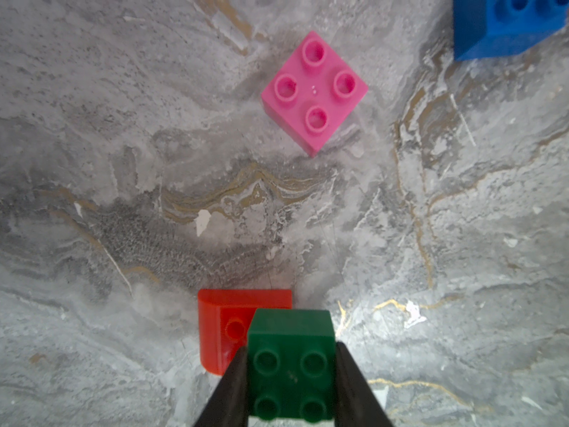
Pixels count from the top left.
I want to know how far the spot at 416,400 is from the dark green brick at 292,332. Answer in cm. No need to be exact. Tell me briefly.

~10 centimeters

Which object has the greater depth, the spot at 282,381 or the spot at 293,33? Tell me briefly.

The spot at 293,33 sits farther back.

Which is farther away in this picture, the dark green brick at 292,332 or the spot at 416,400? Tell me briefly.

I'd go with the spot at 416,400.

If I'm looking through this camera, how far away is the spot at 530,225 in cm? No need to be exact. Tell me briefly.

Approximately 12 centimeters.

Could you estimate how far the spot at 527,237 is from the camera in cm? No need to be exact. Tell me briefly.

That's 12 centimeters.

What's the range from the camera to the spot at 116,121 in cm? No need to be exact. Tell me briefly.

Close to 12 centimeters.

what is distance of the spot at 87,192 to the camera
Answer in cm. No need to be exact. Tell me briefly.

Around 12 centimeters.

